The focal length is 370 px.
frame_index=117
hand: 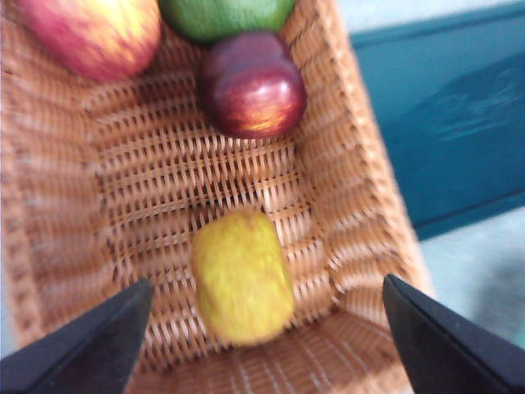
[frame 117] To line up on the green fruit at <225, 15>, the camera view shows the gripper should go up.
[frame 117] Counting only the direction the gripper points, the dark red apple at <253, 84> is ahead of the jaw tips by 10.6 cm.
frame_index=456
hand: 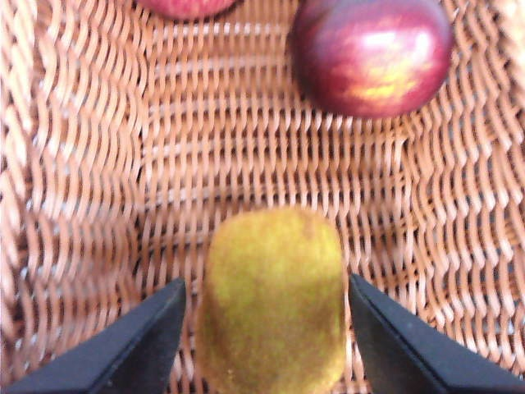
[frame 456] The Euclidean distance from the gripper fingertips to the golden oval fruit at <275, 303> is 0.7 cm.
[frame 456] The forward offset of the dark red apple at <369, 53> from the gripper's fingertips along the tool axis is 4.6 cm.
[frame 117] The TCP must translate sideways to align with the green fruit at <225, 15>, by 2.6 cm to the left.
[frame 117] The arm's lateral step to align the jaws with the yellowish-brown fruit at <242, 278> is 1.4 cm to the left.
